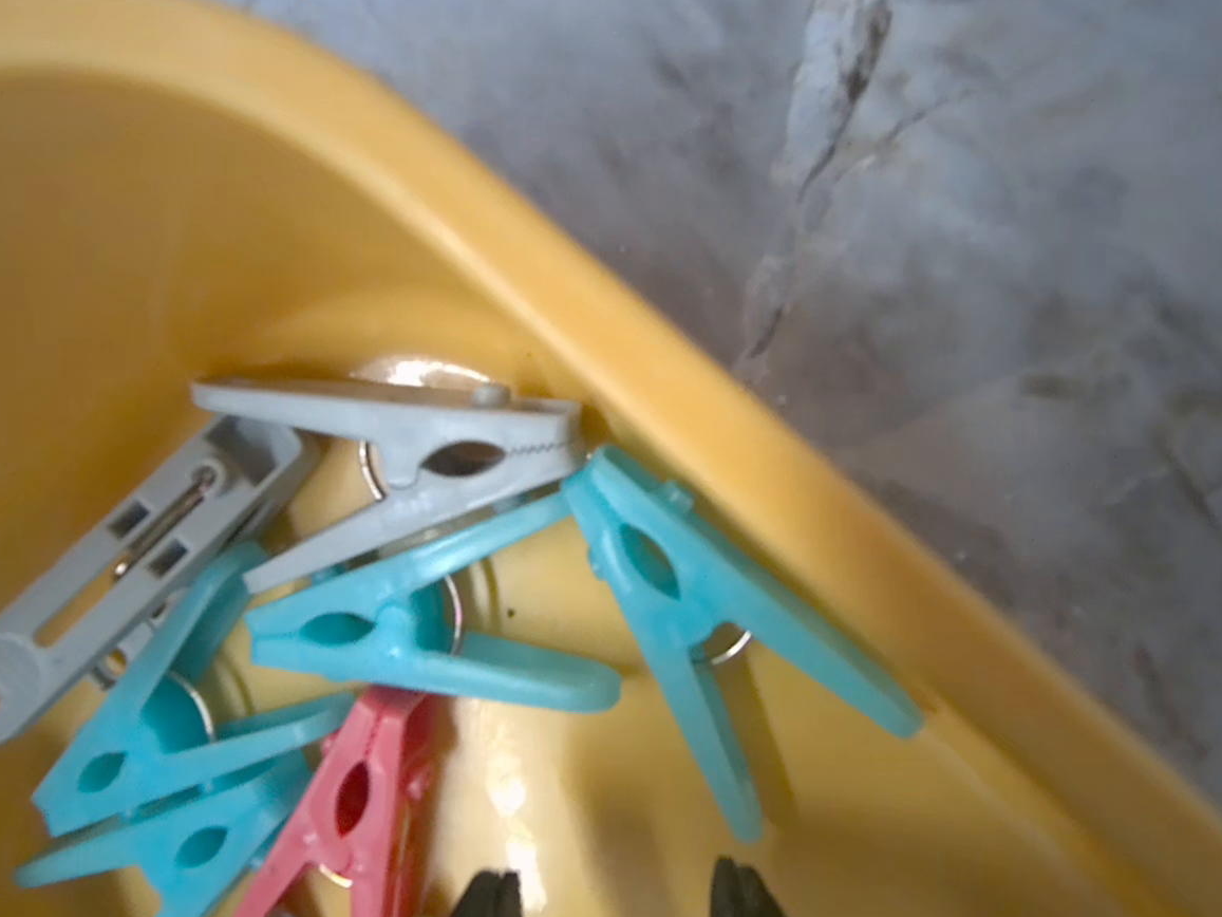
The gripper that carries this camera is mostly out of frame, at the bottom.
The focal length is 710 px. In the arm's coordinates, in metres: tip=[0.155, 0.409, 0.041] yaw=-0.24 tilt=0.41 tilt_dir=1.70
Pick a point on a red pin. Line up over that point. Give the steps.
Red pin: pixel (355, 825)
Going straight down, the gripper lands at: (641, 832)
Error right in the picture ≈ -0.043 m
Error up in the picture ≈ 0.003 m
Picture right, in the arm's axes = (cos(yaw), sin(yaw)) = (cos(-0.24), sin(-0.24)) = (0.971, -0.238)
Picture up, in the arm's axes = (-sin(yaw), cos(yaw)) = (0.238, 0.971)
Move = error right × picture right + error up × picture up = -0.043 × (0.971, -0.238) + 0.003 × (0.238, 0.971) = (-0.041, 0.013) m
New position = tip + move = (0.155, 0.409) + (-0.041, 0.013) = (0.114, 0.422) m
Length of the move = √((-0.041)² + 0.013²) = 0.043 m
Lined up to begin with (within 0.02 m)? 0.043 ≥ 0.02, so no
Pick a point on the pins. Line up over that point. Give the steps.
Pins: pixel (387, 628)
Going straight down, the gripper lands at: (641, 832)
Error right in the picture ≈ -0.036 m
Error up in the picture ≈ 0.032 m
Picture right, in the arm's axes = (cos(yaw), sin(yaw)) = (cos(-0.24), sin(-0.24)) = (0.971, -0.238)
Picture up, in the arm's axes = (-sin(yaw), cos(yaw)) = (0.238, 0.971)
Move = error right × picture right + error up × picture up = -0.036 × (0.971, -0.238) + 0.032 × (0.238, 0.971) = (-0.027, 0.040) m
New position = tip + move = (0.155, 0.409) + (-0.027, 0.040) = (0.128, 0.449) m
Length of the move = √((-0.027)² + 0.040²) = 0.048 m
Lined up to begin with (within 0.02 m)? 0.048 ≥ 0.02, so no
